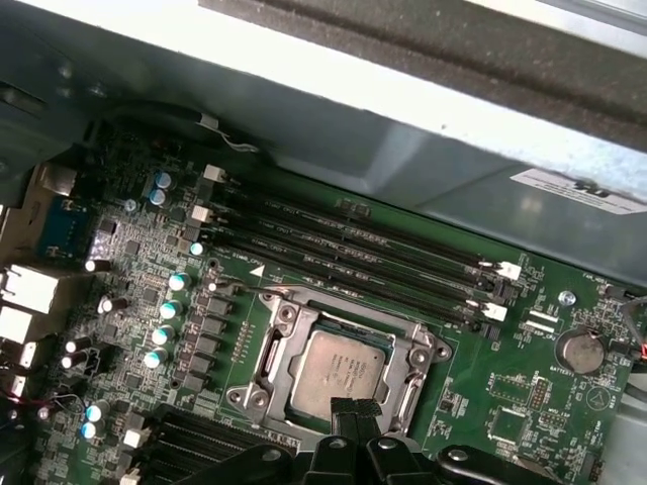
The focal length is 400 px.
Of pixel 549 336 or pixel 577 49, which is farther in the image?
pixel 549 336

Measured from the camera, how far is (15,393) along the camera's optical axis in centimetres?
19.4

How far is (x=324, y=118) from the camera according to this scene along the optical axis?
4.72 inches

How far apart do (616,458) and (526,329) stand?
0.095m

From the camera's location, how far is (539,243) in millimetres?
185

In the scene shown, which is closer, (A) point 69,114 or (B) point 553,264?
(A) point 69,114

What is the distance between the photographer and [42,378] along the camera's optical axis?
0.205m

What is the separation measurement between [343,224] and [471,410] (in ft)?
0.384

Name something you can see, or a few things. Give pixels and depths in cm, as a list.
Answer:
- cpu cover [271,356]: 20.2 cm

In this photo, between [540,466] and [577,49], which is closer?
[577,49]

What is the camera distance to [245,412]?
0.205 meters

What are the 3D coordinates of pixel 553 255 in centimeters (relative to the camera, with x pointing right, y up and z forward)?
(11.5, -0.4, 19.8)

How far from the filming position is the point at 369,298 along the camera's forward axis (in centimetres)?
20.4

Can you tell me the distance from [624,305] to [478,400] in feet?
0.275

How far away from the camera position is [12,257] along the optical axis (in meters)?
0.181

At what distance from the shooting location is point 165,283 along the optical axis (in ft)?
0.680

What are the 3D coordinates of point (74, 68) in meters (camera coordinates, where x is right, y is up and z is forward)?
(-0.086, 0.062, 0.136)

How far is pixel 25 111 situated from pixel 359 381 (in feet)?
0.574
